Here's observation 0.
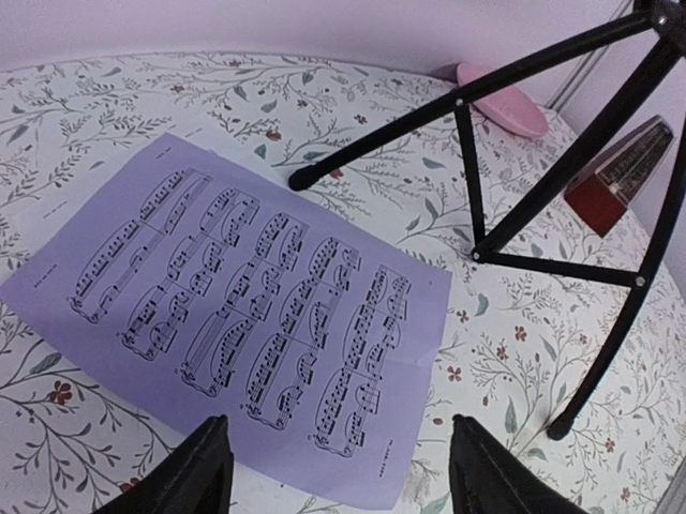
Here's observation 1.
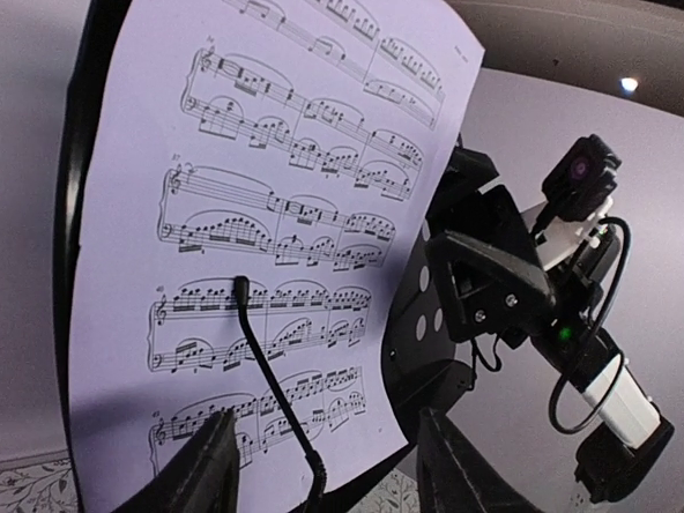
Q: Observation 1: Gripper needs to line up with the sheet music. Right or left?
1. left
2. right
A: 1
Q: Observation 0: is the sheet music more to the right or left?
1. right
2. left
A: 2
